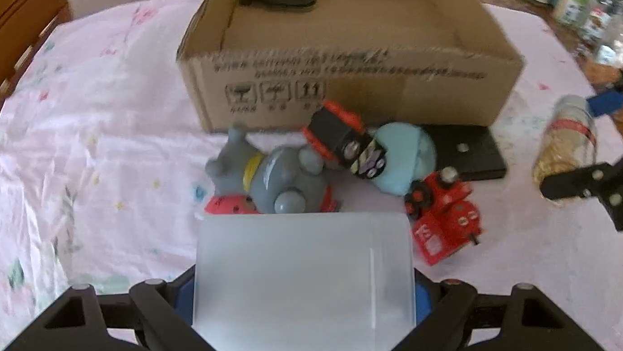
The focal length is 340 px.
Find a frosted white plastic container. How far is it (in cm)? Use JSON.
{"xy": [303, 282], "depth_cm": 11.3}
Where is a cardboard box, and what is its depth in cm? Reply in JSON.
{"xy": [353, 74], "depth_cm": 21.1}
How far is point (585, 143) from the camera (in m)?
0.156
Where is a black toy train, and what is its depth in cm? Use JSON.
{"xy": [347, 145], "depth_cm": 18.3}
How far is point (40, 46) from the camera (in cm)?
34.8
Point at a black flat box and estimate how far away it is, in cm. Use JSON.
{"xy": [470, 151], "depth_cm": 24.2}
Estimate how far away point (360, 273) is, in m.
0.113
